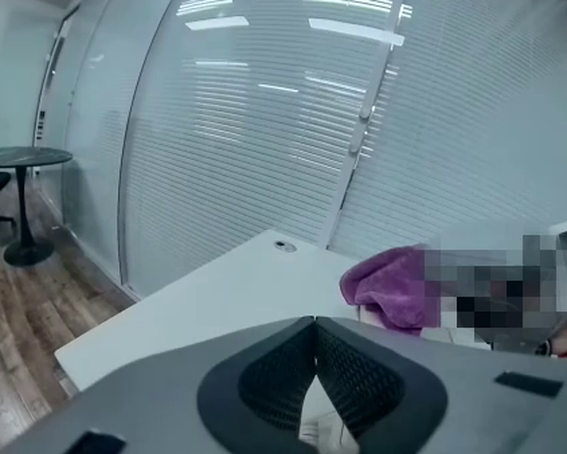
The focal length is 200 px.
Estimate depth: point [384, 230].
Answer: approx. 595 mm
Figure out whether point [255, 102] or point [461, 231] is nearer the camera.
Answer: point [461, 231]
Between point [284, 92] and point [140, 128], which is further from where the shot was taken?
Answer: point [140, 128]
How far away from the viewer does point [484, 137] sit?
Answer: approx. 413 mm
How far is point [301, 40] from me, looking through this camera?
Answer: approx. 541 mm
